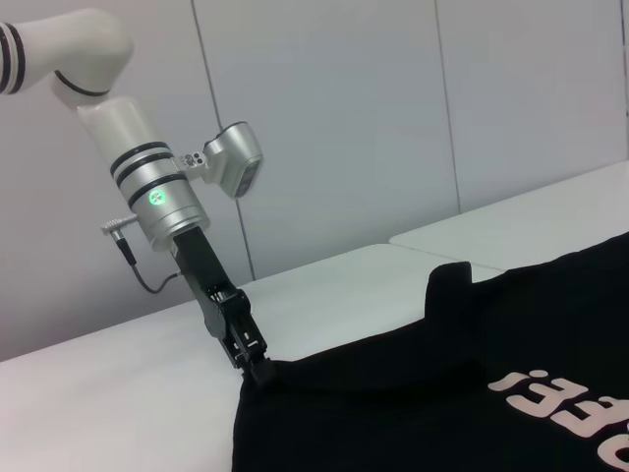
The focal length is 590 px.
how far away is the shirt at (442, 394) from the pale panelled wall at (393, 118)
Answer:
60.1 cm.
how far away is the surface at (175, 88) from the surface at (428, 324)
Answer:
50.1 cm.
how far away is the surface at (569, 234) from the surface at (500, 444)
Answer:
49.4 cm.
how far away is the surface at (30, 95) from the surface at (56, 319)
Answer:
30.2 cm.
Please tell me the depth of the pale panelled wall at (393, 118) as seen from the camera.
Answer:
97.8 cm.
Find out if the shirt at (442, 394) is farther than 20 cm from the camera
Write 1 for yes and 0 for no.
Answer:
1
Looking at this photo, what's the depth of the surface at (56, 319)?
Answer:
83.5 cm.
